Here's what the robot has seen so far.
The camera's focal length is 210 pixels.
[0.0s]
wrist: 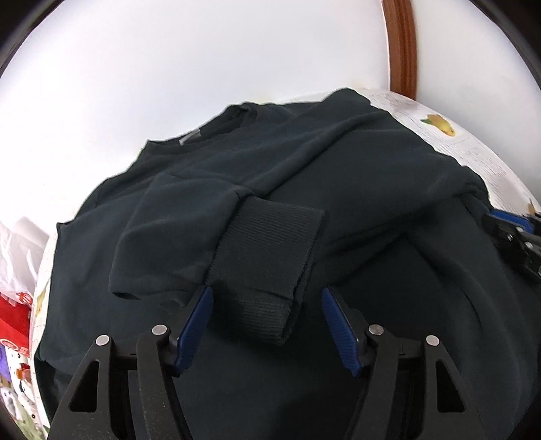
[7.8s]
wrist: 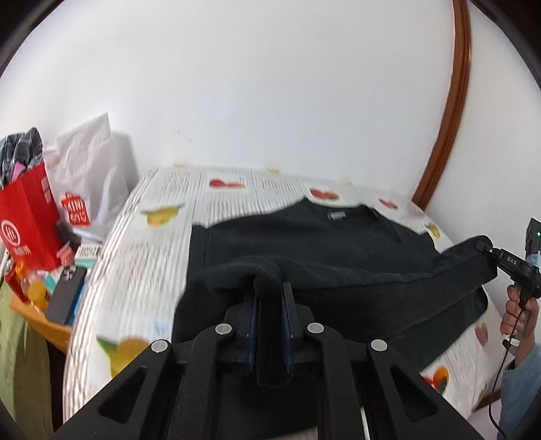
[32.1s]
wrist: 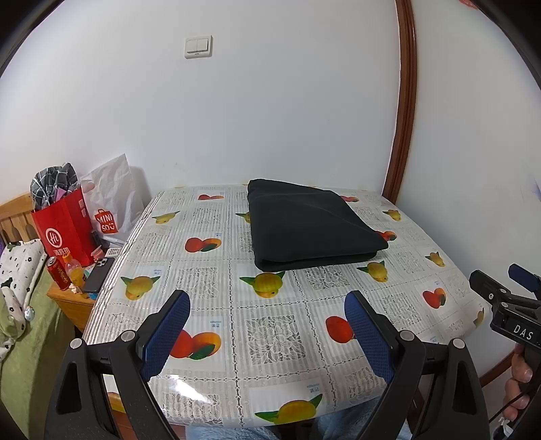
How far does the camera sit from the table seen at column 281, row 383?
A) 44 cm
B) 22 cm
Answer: B
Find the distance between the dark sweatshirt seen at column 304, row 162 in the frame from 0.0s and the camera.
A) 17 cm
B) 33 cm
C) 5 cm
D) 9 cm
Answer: A
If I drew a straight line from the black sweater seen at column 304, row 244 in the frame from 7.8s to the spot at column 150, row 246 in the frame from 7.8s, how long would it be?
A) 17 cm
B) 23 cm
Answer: B
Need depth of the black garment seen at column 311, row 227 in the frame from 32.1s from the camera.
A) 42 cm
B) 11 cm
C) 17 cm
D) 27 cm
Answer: A
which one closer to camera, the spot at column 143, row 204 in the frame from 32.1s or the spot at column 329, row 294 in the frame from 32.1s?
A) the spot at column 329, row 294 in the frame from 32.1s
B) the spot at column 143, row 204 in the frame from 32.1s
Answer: A
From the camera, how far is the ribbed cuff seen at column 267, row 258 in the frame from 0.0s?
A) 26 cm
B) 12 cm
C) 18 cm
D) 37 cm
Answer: B
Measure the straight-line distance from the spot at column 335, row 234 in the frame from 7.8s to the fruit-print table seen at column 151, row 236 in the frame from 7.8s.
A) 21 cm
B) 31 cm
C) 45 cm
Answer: B
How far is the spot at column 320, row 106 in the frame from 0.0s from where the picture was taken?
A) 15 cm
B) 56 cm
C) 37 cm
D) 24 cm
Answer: D
